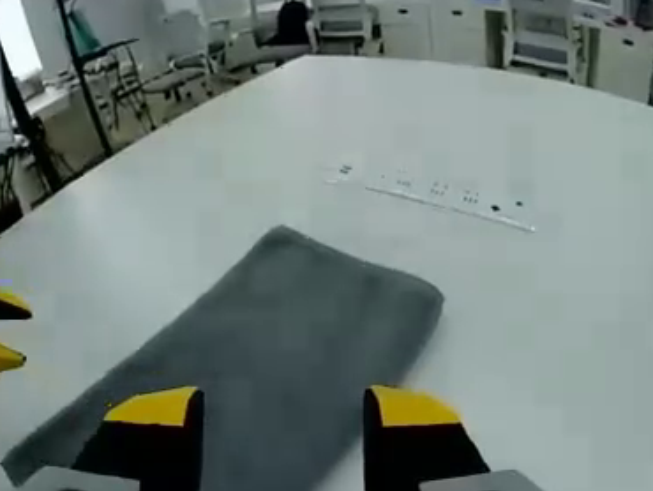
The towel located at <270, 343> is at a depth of 30 cm.
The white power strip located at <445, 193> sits 43 cm from the camera.
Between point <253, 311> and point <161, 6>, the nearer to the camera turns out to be point <253, 311>.
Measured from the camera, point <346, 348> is 28 cm away.
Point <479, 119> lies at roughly 58 cm from the camera.
